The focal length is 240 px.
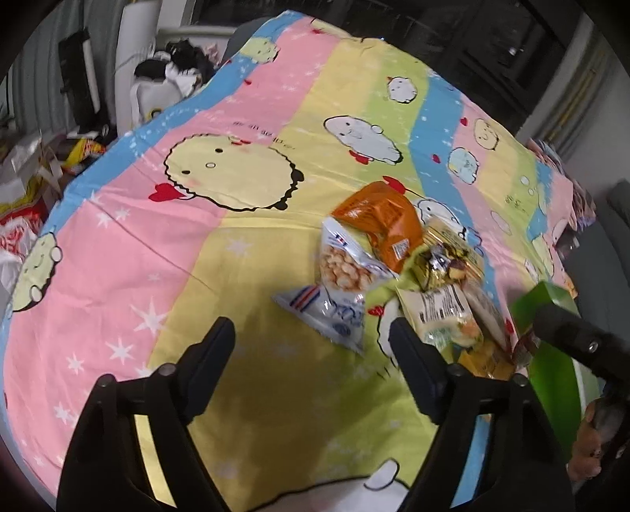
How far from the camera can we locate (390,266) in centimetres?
20.7

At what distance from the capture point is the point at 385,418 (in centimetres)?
13.6

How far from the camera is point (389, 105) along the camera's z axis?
43.9 centimetres

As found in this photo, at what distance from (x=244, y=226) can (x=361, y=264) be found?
0.099 m

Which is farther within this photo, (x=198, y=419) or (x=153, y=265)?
(x=153, y=265)

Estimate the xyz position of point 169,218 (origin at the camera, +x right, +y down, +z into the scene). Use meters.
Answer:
(-0.115, -0.031, 0.163)

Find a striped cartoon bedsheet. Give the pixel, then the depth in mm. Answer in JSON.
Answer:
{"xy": [158, 255], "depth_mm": 143}

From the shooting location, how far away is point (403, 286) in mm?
218

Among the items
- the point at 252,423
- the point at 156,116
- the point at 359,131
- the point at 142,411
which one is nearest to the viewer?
the point at 142,411

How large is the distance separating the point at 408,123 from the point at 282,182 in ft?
1.295

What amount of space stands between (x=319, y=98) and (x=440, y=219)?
0.331m

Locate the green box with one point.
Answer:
(552, 378)

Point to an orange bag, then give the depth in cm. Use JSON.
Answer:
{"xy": [385, 225], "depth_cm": 20.4}

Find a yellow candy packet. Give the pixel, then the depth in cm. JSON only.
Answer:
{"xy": [445, 255], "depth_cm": 20.1}

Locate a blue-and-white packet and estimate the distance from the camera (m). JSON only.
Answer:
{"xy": [331, 316], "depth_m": 0.153}

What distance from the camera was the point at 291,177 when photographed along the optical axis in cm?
25.6

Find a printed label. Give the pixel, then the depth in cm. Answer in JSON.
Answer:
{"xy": [441, 311], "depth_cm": 18.1}

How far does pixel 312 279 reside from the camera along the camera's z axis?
0.191 metres

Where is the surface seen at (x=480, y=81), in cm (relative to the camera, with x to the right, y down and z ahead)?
(90.0, -96.0, 81.1)

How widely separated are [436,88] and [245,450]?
0.710 meters

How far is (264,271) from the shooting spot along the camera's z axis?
0.582ft

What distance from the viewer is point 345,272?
15.7 centimetres

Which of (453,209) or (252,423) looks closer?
(252,423)
